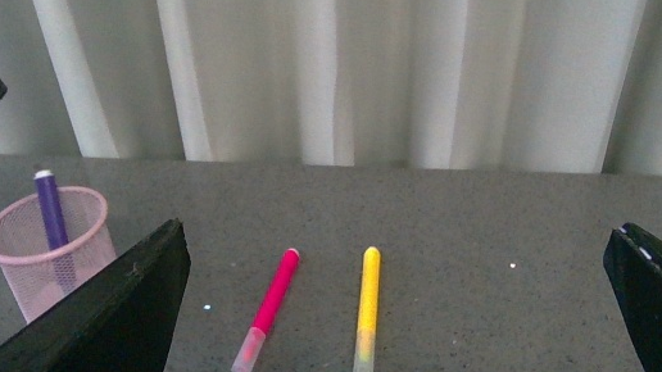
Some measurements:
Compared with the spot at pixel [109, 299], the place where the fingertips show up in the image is higher.
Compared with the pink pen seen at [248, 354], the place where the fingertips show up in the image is higher.
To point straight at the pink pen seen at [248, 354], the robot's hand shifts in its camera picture down.
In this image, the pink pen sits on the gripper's left.
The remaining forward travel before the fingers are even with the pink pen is 18.0cm.
